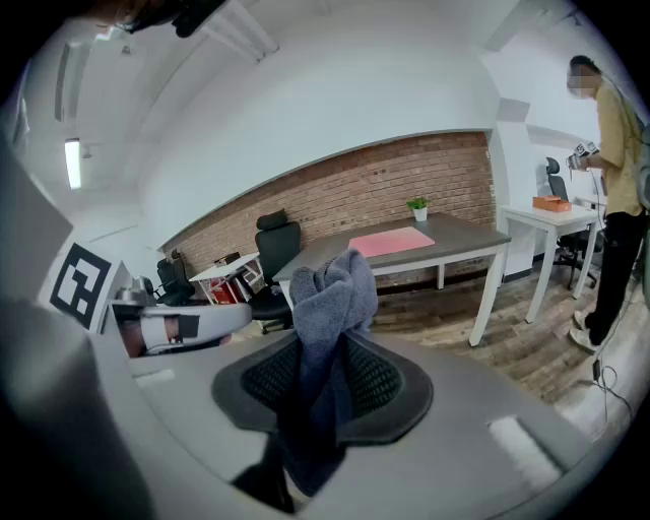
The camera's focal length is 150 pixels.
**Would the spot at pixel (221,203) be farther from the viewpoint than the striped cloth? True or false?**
not in this picture

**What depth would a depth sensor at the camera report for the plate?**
not found

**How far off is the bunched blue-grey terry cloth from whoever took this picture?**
9.9 centimeters

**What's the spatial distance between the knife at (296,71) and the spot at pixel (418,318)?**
not in the image

